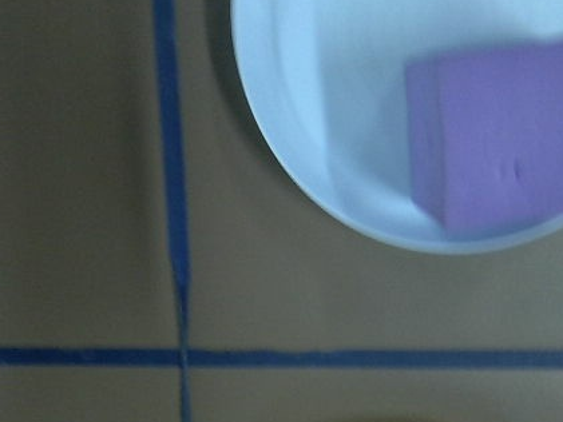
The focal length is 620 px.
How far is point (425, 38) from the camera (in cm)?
26.6
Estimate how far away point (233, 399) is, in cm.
32.4
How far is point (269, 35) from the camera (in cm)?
26.6
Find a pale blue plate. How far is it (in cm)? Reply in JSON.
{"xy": [325, 39], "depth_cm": 26.8}
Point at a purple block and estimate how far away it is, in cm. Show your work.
Location: (512, 126)
Opposite edges: (505, 47), (529, 222)
Size in the image = sqrt((529 - 505)**2 + (222 - 47)**2) = 177 px
Real size ~ 6.2 cm
Depth = focal length * real size / size in the image = 620 * 6.2 / 177 = 21.7 cm
